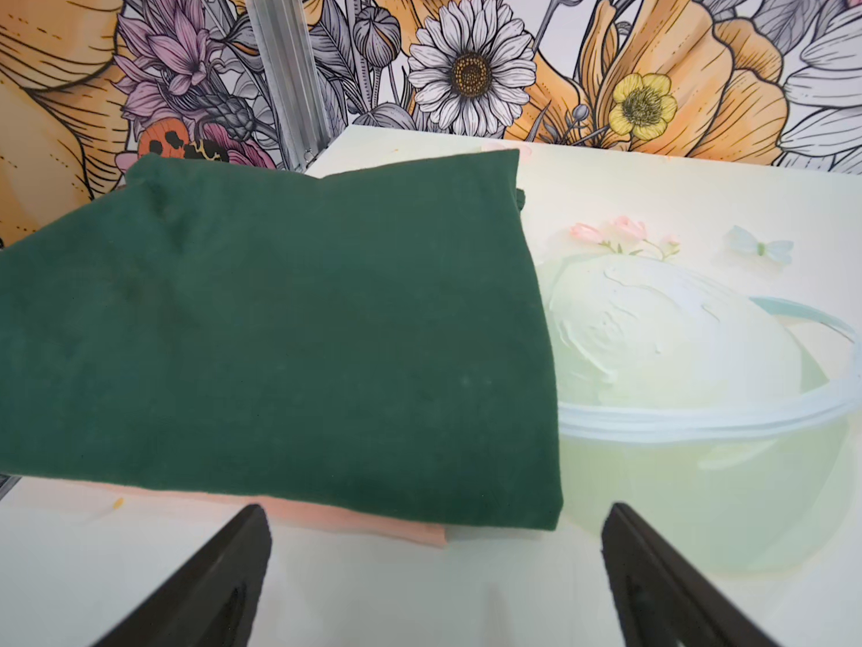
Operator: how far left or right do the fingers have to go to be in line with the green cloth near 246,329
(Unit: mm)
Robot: Probably 92 mm left.
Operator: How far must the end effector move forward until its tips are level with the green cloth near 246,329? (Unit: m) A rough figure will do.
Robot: The green cloth near 246,329 is 0.10 m ahead.
